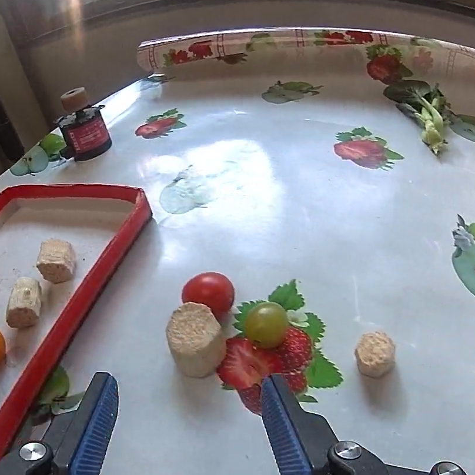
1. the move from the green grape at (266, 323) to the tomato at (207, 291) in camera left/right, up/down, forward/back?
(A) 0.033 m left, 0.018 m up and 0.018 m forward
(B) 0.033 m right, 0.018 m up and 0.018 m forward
A
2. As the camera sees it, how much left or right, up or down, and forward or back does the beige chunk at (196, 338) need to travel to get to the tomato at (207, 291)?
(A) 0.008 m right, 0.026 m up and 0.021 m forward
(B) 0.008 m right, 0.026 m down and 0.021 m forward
A
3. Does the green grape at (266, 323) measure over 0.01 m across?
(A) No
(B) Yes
B
